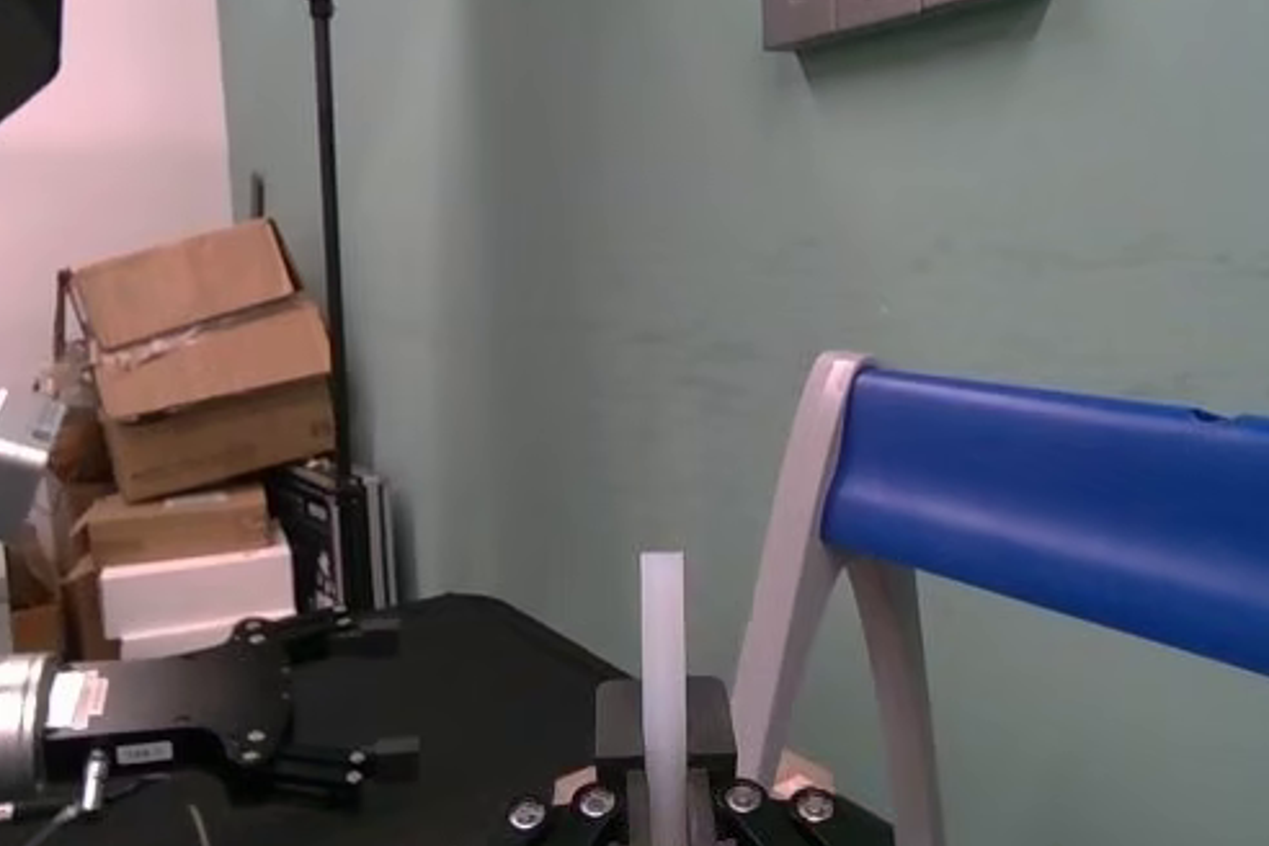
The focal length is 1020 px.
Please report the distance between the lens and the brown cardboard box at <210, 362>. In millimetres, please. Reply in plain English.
The brown cardboard box at <210, 362> sits about 1769 millimetres away.
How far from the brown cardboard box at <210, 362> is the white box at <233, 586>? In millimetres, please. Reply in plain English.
My estimate is 388 millimetres.
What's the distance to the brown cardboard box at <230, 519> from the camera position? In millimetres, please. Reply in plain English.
Around 1733 millimetres.
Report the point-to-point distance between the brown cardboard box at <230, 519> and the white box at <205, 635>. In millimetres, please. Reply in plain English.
193 millimetres
